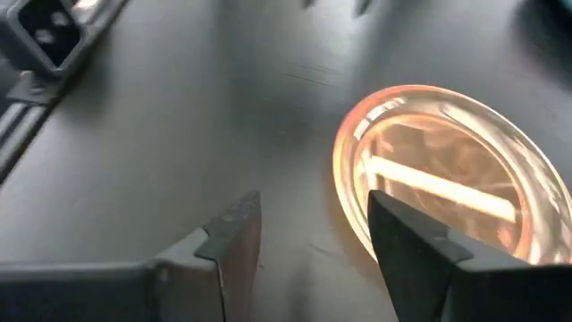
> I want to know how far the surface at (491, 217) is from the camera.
about 19.2 cm
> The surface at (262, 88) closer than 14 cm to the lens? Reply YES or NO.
NO
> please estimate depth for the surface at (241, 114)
about 21.0 cm
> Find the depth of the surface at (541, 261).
about 18.1 cm
